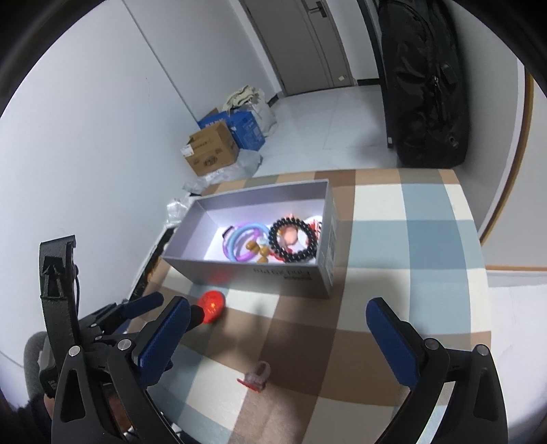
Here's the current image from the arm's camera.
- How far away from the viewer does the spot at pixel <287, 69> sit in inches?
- 73.5 inches.
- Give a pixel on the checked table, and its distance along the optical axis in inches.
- <410, 260>, 7.1 inches
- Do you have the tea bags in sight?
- No.
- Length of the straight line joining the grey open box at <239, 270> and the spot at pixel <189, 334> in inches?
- 4.6 inches.
